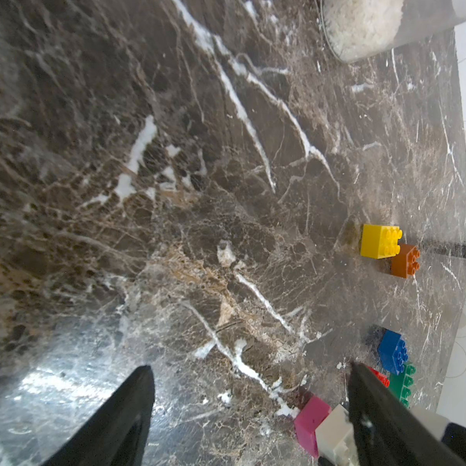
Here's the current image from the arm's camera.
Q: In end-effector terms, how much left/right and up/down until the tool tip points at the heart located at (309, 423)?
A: right by 5.3 centimetres and down by 15.3 centimetres
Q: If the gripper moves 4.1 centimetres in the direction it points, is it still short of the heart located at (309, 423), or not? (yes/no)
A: yes
